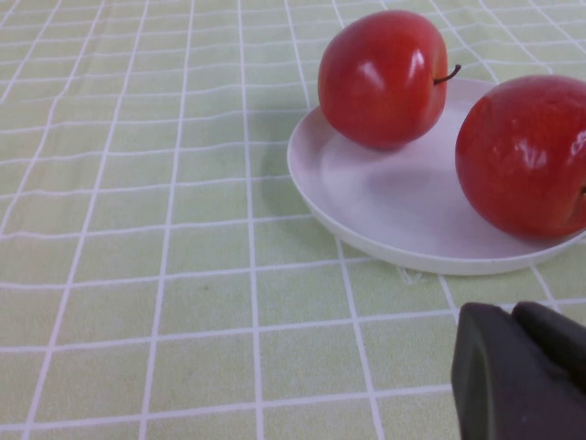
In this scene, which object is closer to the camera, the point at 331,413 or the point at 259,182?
the point at 331,413

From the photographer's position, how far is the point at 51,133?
1.302ft

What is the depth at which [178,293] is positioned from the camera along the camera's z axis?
279 mm

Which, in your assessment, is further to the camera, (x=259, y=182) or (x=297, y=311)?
(x=259, y=182)

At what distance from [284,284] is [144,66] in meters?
0.276

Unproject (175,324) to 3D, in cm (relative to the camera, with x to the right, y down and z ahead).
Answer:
(-5.4, 4.7, 26.4)

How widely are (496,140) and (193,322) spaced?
16.9 cm

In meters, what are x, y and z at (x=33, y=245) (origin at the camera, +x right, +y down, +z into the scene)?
(-0.143, 0.010, 0.311)

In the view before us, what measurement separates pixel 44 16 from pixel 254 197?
377 millimetres

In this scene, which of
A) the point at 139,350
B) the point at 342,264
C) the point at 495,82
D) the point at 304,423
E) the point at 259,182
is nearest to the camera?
the point at 304,423

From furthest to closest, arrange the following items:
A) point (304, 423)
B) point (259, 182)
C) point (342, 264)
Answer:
point (259, 182), point (342, 264), point (304, 423)

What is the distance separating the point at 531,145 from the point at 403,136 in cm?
9.1

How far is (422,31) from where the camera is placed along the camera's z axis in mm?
320

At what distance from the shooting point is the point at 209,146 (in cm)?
37.6

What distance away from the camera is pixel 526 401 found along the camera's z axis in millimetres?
72

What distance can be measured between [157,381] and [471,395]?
0.170 metres

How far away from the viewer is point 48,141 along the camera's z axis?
15.31 inches

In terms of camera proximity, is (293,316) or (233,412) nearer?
(233,412)

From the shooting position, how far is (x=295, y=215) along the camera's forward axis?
319 millimetres

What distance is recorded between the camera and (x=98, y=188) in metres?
0.347

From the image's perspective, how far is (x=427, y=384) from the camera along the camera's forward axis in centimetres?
23.4

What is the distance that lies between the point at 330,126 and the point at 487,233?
4.96 inches

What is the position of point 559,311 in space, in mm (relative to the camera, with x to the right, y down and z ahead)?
(126, 39, 260)
